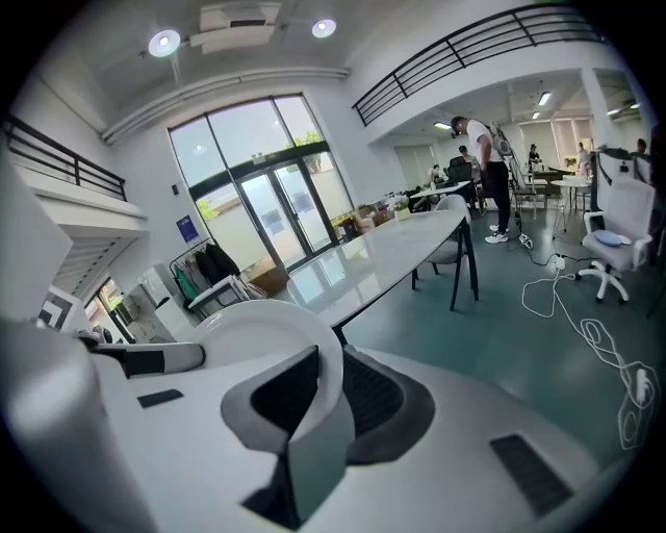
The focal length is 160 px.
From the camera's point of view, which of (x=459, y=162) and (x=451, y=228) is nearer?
(x=451, y=228)

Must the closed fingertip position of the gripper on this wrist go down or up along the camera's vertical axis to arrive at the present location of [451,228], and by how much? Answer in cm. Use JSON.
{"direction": "up", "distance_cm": 25.9}

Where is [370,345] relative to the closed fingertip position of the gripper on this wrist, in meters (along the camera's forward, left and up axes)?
(1.006, -0.301, -0.515)

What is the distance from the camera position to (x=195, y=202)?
7.893ft

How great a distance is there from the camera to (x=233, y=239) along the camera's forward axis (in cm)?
293.8

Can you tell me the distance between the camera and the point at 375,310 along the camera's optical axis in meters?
1.423

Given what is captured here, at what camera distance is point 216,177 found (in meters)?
2.493

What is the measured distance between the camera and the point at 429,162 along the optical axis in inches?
203.19

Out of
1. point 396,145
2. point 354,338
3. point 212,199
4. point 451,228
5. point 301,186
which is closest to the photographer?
point 451,228

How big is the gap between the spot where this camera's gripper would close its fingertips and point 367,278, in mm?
505

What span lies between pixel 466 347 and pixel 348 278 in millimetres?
893

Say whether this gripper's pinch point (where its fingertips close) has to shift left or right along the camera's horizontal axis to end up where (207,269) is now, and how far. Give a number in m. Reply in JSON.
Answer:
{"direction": "left", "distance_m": 2.090}

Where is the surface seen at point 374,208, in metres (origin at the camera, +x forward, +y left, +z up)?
(3.582, -1.009, 1.486)

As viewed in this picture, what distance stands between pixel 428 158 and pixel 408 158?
152.0 centimetres

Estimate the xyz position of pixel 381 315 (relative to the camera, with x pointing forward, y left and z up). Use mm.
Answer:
(1330, -435, -404)

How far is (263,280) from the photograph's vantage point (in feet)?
9.445

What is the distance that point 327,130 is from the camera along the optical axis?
10.571ft

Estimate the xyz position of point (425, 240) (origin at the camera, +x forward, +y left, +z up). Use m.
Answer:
(0.658, -0.428, 0.135)

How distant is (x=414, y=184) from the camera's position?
15.836 ft

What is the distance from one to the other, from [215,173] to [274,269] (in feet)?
7.759

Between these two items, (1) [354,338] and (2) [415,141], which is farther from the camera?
(2) [415,141]

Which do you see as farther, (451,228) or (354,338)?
(354,338)

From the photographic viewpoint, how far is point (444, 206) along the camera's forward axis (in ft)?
3.610

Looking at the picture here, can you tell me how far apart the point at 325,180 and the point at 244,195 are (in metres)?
1.995

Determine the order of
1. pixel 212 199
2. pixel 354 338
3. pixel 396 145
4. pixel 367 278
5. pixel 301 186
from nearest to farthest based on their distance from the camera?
pixel 367 278
pixel 354 338
pixel 212 199
pixel 301 186
pixel 396 145

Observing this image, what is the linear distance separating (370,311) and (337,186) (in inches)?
140.02

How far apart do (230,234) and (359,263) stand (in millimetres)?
3183
